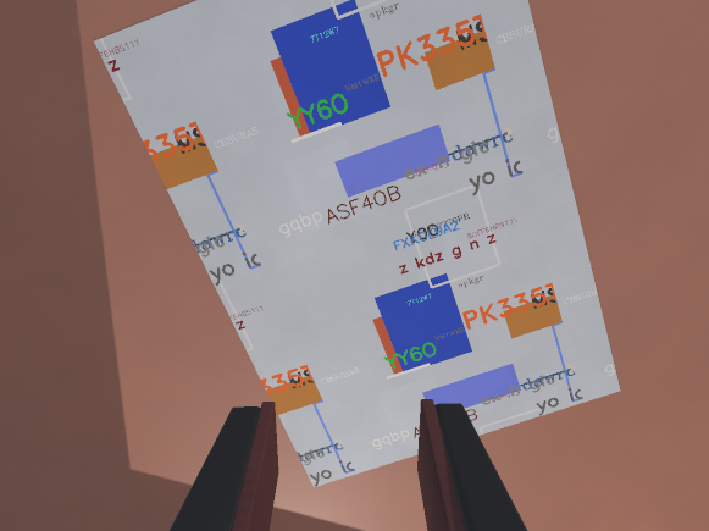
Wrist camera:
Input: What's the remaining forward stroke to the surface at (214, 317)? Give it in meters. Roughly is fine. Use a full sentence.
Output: The remaining forward travel before the fingers are even with the surface at (214, 317) is 0.22 m.
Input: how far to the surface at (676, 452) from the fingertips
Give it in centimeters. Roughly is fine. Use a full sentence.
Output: Measured from the fingertips, the surface at (676, 452) is 36 cm away.
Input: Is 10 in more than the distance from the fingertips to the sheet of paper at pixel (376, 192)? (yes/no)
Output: yes
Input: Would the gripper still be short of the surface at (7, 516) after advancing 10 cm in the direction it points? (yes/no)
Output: yes
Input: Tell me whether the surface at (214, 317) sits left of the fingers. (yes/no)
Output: yes
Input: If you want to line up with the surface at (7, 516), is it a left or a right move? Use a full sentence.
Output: With the gripper as reference, the surface at (7, 516) sits to the left.
